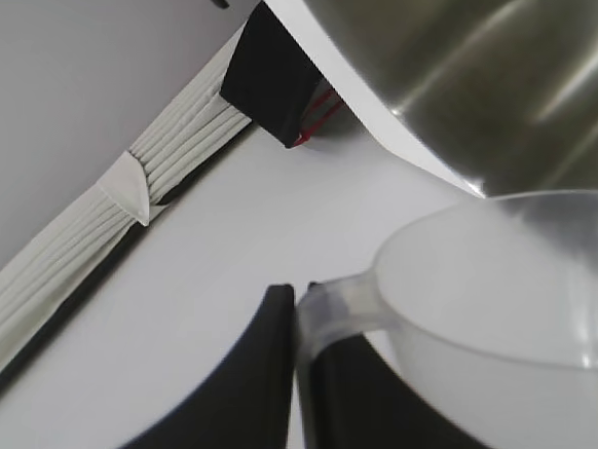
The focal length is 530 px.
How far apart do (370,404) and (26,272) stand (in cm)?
64.0

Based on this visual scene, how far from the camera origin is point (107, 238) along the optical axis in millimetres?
611

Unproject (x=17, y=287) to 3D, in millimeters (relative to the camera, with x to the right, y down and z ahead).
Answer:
(-324, 72, 622)

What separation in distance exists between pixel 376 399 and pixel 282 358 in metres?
0.02

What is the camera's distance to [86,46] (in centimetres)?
59.4

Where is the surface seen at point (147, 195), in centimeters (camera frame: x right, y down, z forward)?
(-17.3, -3.3, 60.7)

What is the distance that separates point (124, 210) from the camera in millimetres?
613

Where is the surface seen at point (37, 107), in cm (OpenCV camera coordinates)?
(-29.6, -13.3, 60.1)

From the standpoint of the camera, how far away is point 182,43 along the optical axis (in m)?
0.64

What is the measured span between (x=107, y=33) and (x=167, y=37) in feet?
0.23

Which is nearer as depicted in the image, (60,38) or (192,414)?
(192,414)

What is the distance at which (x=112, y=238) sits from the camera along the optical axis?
0.61 metres

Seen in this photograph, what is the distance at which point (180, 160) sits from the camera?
609mm

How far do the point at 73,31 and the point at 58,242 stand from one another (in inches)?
9.53

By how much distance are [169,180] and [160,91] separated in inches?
5.07

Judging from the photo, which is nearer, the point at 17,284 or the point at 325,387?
the point at 325,387

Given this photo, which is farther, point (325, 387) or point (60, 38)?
point (60, 38)

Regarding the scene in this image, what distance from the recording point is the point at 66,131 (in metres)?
0.63

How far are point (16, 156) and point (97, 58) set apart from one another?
0.484 ft

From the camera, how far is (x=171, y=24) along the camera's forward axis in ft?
2.05

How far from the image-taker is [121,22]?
0.60 meters
